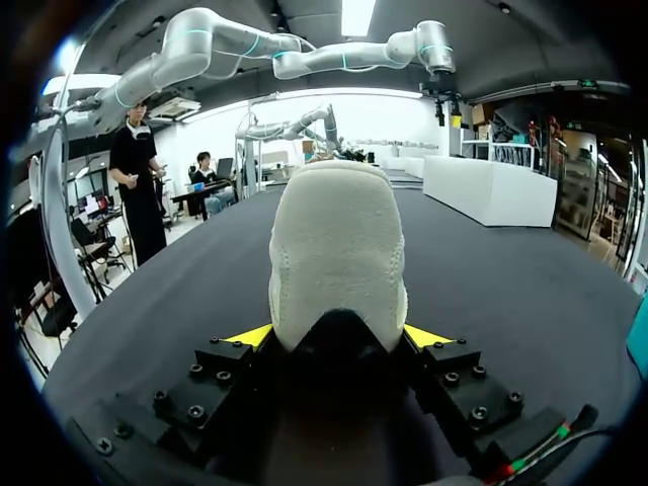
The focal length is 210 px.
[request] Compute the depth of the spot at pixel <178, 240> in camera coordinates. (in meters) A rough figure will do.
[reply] About 0.4 meters.
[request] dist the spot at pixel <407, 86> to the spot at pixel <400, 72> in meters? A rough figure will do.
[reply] About 0.4 meters.
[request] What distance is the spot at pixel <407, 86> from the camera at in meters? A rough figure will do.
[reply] About 3.5 meters.
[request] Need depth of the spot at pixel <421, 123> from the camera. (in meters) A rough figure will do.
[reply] About 3.8 meters.
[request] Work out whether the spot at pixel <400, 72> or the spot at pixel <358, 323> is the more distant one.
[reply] The spot at pixel <400, 72>.
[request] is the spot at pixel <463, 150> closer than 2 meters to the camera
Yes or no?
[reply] No.
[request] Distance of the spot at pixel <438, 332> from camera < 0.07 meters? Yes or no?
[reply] No.
